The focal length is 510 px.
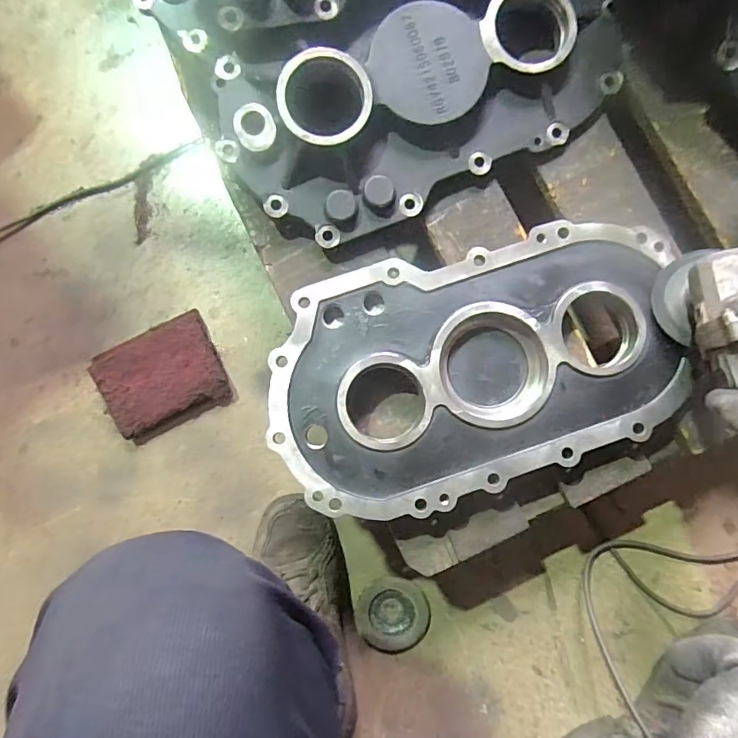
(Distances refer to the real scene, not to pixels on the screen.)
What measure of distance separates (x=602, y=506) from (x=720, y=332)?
0.300m

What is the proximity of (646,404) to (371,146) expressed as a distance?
357 mm

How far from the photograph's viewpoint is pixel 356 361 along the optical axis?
1.537 ft

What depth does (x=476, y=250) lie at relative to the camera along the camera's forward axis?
18.69 inches

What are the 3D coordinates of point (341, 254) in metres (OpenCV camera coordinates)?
(-0.028, -0.118, 0.521)

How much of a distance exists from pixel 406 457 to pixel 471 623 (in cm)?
30.0

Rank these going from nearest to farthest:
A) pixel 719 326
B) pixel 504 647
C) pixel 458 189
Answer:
pixel 719 326 < pixel 458 189 < pixel 504 647

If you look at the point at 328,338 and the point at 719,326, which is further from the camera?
the point at 328,338

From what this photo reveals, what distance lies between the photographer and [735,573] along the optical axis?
0.610 meters

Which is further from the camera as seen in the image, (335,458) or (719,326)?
(335,458)

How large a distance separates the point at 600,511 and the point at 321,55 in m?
0.581

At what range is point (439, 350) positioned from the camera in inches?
18.52

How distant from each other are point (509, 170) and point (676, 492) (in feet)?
1.412

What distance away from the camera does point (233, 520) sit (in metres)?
0.641

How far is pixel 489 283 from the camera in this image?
48.1 centimetres

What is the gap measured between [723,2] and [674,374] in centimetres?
33.9

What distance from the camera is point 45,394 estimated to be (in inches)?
26.37

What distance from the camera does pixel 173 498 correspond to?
0.642m

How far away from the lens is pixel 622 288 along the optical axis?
1.564 ft

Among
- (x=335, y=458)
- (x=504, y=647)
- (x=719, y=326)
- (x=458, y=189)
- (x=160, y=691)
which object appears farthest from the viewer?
(x=504, y=647)

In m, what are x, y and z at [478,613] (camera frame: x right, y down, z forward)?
(0.136, 0.302, 0.627)

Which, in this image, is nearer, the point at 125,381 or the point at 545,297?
the point at 545,297

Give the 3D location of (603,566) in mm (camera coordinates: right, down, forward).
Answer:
(287, 242, 619)
